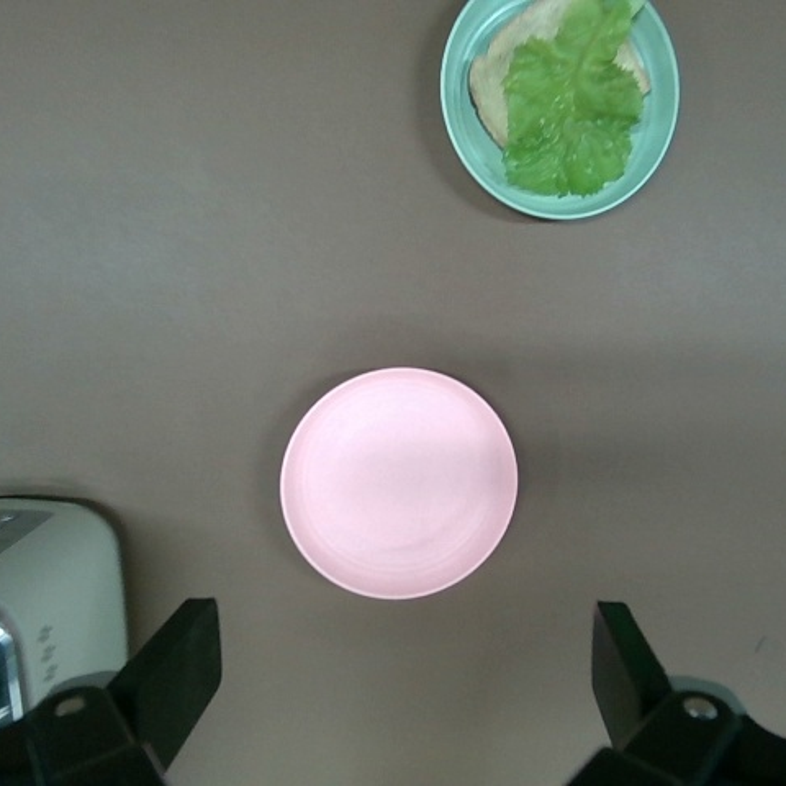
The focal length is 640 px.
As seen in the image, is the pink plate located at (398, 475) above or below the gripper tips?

above

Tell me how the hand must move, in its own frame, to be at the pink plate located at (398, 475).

left by 1.2 in, then down by 1.5 in, then forward by 15.3 in

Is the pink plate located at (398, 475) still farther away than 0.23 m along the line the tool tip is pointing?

yes

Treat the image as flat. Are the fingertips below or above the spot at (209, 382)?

below

